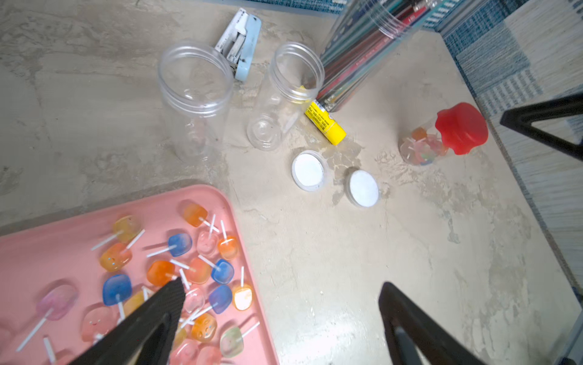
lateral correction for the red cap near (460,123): Right
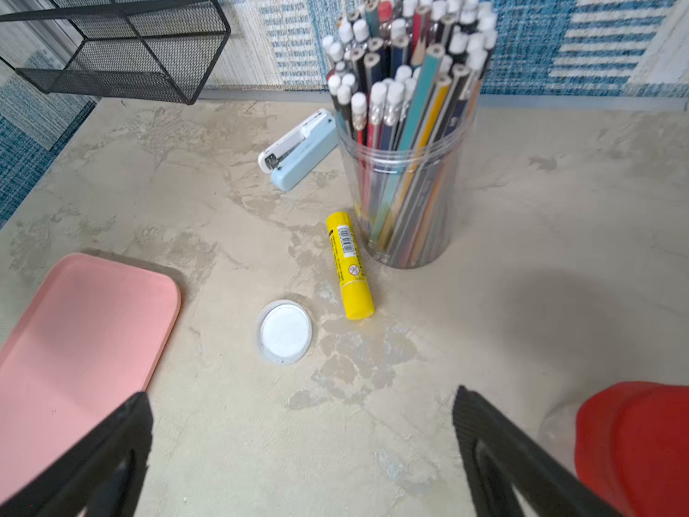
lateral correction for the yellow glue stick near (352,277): Right
